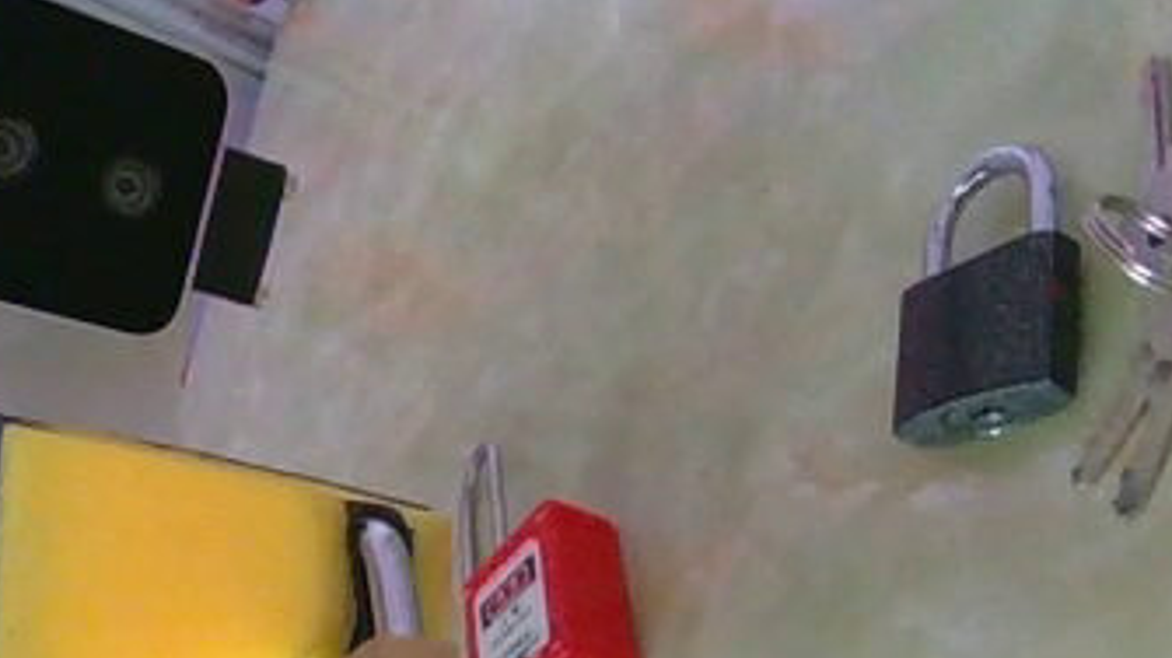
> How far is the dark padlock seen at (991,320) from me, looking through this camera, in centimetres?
About 22.0 cm from the camera.
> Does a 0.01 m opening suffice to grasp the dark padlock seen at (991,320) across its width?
No
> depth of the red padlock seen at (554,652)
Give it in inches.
I'd estimate 11.4 in.
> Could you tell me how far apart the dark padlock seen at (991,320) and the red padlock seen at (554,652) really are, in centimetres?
About 11.2 cm apart.
